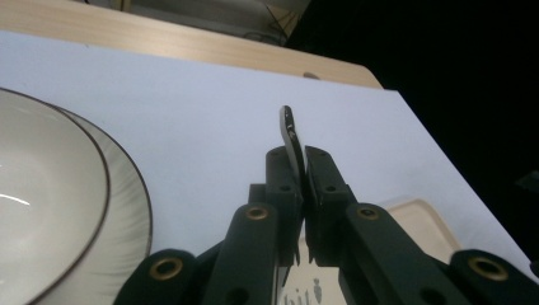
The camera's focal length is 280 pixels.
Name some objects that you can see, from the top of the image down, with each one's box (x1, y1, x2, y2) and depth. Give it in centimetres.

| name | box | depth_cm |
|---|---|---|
| white plate | [0, 89, 109, 305] | 18.0 |
| white plate | [39, 112, 151, 305] | 17.5 |
| beige tray | [280, 200, 460, 305] | 24.0 |

